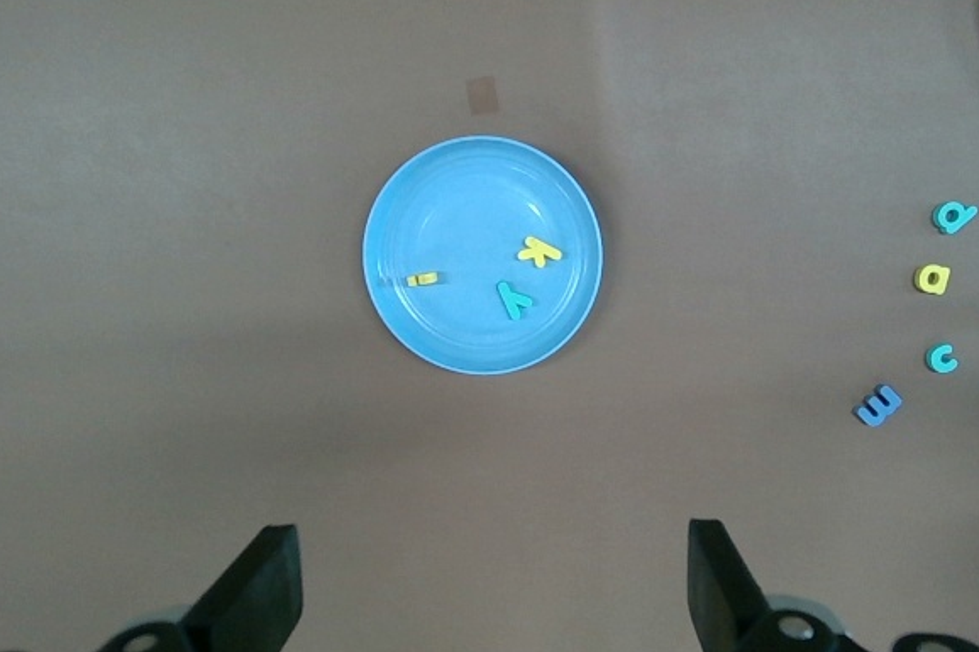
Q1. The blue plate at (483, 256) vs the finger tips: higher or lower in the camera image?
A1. In the camera image, the blue plate at (483, 256) appears higher than the finger tips.

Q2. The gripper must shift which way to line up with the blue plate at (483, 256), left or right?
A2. I'd say left.

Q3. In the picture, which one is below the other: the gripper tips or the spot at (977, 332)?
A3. The gripper tips appear below the spot at (977, 332) in the picture.

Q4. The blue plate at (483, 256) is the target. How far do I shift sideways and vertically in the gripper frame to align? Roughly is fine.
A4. Go 4 cm to the left and 5 cm up.

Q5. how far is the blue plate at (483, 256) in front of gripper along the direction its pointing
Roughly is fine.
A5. 40 cm along the approach axis.

